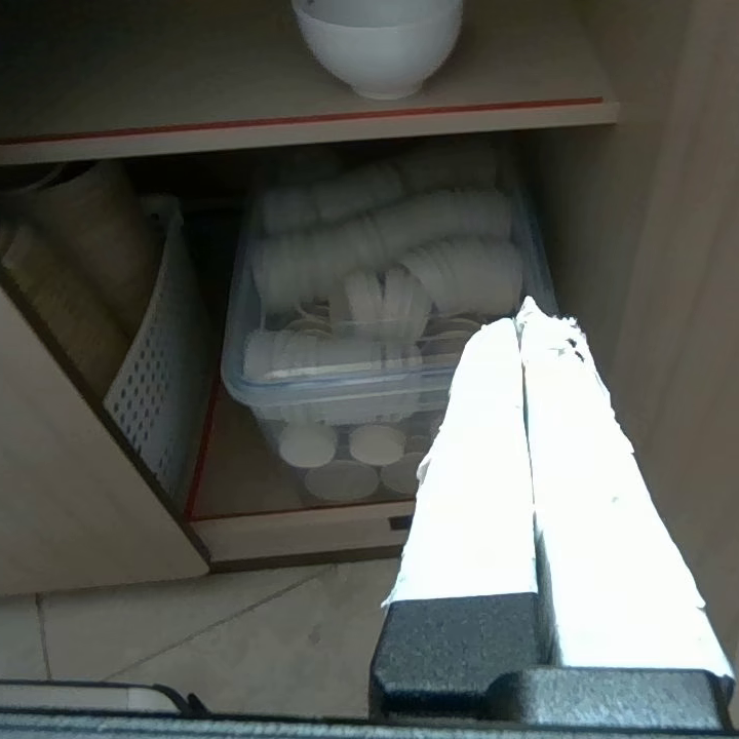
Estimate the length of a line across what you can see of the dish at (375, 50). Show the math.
True span ≈ 9.9 cm
Opposite edges: (309, 50), (453, 50)
Span in the image = 453 − 309 = 144 px
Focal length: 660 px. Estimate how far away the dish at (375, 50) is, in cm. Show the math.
Distance = focal length × true span ÷ span in the image = 660 × 9.9 ÷ 144 = 45.4 cm
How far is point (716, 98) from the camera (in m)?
0.316
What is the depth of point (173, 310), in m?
0.730
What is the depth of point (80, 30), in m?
0.555
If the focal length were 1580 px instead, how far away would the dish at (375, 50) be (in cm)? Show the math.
Distance = focal length × true span ÷ span in the image = 1580 × 9.9 ÷ 144 = 108.6 cm
